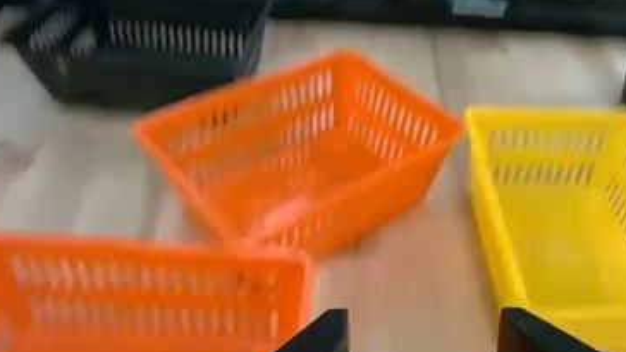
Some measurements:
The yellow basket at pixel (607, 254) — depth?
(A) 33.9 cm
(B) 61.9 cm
(A)
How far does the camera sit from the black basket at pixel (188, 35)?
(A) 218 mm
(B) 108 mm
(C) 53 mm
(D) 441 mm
(D)
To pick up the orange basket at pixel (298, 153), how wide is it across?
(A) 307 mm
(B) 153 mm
(B)
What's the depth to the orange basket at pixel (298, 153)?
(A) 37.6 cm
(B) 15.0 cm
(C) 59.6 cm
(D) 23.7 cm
(A)
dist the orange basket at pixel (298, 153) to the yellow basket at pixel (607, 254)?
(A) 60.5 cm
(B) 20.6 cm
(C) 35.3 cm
(B)
